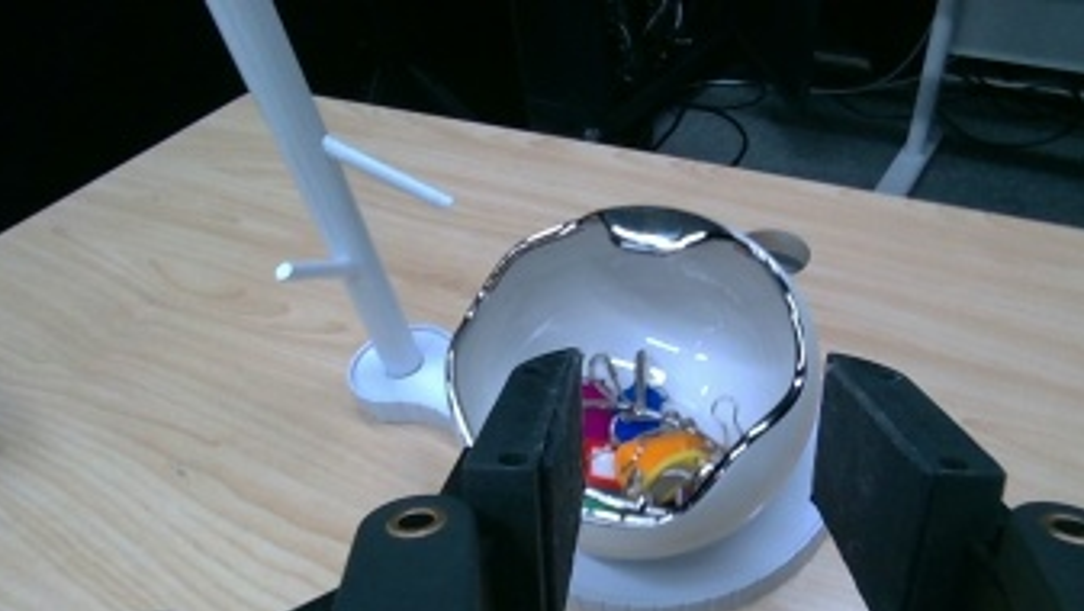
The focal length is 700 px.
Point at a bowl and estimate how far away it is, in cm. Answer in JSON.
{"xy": [644, 287], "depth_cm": 30.3}
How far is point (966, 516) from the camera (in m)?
0.07
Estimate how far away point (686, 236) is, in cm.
24.7
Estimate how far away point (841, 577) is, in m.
0.28
